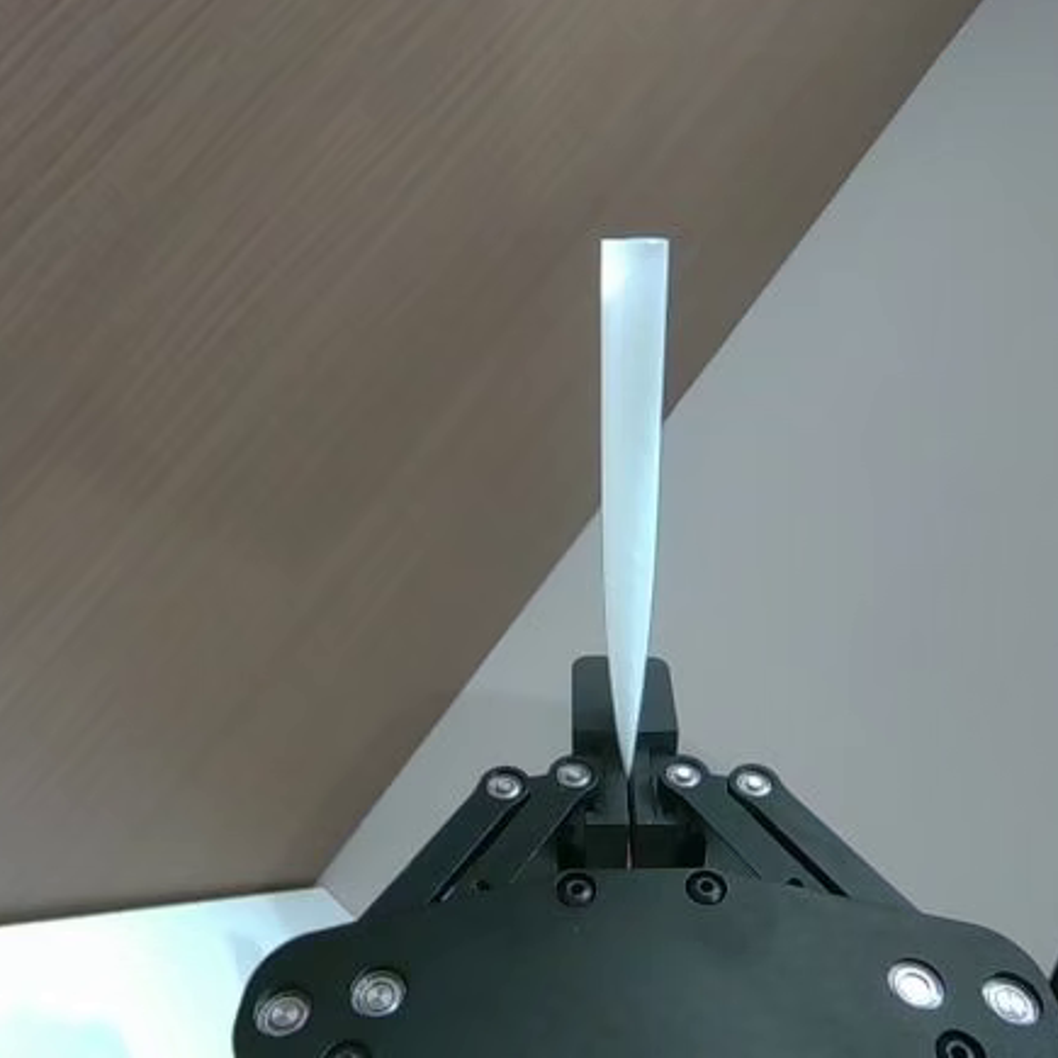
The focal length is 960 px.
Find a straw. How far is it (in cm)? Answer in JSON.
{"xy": [636, 477], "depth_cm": 15.2}
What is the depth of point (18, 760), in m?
0.391
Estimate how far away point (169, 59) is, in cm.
26.8
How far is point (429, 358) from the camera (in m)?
0.456
